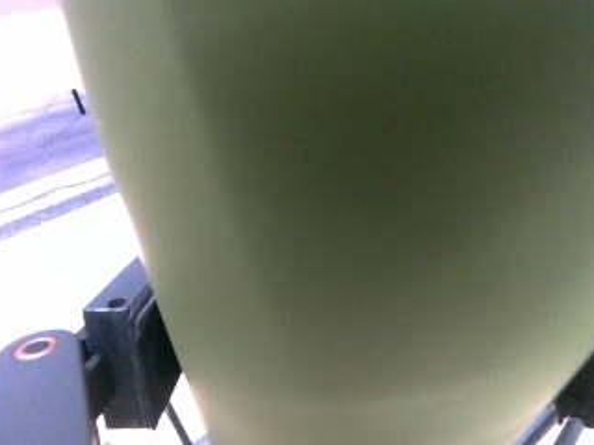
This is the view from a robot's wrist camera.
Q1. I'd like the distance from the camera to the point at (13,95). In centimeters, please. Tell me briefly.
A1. Seen from the camera, the point at (13,95) lies at a depth of 127.7 cm.

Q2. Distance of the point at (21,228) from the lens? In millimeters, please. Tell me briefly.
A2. The estimated depth of the point at (21,228) from the camera is 1354 mm.

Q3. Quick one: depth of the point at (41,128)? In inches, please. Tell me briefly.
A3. The camera is separated from the point at (41,128) by 74.0 in.

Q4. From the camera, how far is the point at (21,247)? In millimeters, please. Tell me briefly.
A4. The point at (21,247) lies at roughly 299 mm from the camera.

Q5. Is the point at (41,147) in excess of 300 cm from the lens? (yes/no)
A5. No.

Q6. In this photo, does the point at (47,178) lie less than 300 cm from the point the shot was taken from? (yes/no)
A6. Yes.

